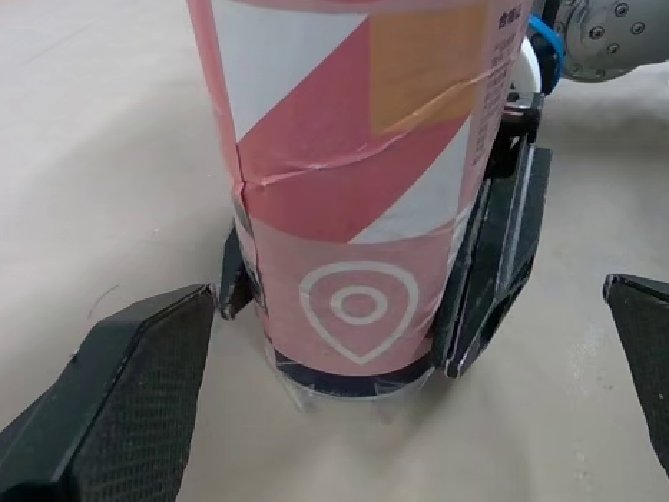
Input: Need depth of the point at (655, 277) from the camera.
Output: 16.5 centimetres.
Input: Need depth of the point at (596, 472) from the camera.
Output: 11.6 centimetres.
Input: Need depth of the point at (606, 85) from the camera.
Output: 28.0 centimetres.
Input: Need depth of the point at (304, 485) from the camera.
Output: 12.2 centimetres.
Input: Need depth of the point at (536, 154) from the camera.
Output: 13.3 centimetres.
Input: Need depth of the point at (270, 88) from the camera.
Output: 8.2 centimetres.
